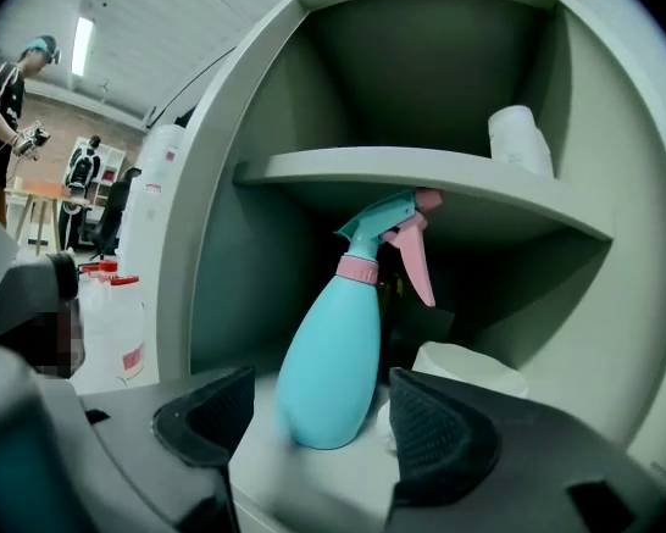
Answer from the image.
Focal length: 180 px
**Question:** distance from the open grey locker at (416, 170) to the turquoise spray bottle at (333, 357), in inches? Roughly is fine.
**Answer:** Estimated: 5 inches.

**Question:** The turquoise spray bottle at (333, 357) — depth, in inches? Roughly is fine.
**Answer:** That's 4 inches.

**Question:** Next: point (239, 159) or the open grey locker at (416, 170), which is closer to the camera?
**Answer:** It looks like the open grey locker at (416, 170) is nearer.

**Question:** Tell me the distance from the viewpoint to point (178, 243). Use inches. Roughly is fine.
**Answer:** That's 4 inches.

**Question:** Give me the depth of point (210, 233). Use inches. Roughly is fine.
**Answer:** Point (210, 233) sits about 6 inches away.

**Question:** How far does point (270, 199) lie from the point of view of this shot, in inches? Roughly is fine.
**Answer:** Estimated at 8 inches.

